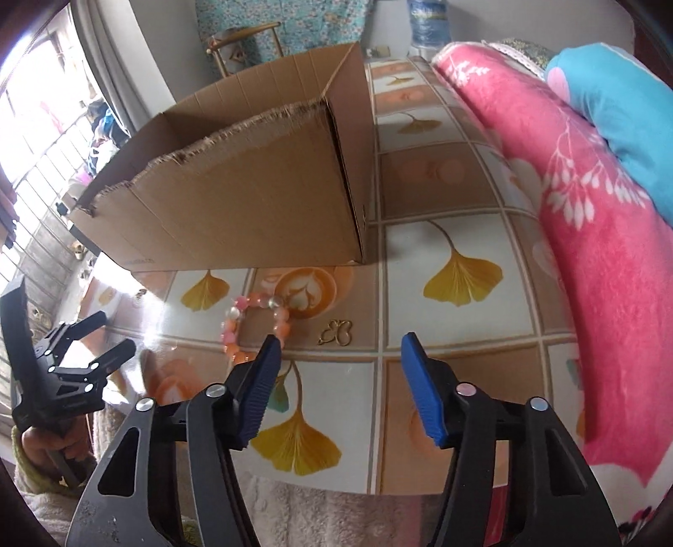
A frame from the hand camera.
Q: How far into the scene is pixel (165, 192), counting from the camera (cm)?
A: 12.2 centimeters
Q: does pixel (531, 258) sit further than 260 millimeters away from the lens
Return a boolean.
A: false
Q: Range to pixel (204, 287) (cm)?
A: 19.6 centimeters
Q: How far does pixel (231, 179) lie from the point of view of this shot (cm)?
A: 11.6 centimeters
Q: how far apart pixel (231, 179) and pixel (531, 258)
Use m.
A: 0.190 meters
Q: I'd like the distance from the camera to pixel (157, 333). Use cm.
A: 18.2 centimeters
